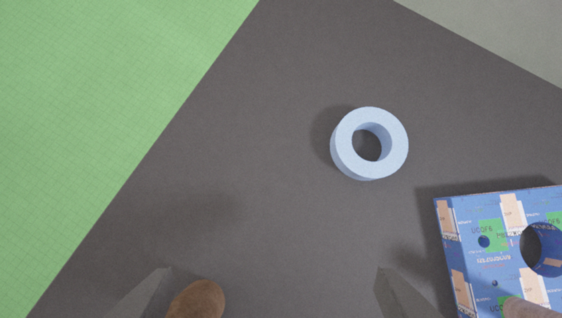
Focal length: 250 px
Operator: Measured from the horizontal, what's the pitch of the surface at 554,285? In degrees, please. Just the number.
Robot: 0
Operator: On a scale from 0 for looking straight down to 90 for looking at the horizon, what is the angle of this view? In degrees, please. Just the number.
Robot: 11
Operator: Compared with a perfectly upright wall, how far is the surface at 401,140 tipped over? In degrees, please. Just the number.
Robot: 90
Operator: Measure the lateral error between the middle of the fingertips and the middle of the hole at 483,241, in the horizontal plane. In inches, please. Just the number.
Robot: 5.9
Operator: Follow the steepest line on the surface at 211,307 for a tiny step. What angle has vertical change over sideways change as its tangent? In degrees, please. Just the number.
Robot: 90
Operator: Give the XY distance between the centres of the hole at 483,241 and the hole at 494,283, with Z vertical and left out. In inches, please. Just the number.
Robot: 1.1
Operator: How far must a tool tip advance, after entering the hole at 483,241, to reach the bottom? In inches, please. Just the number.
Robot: 0.3
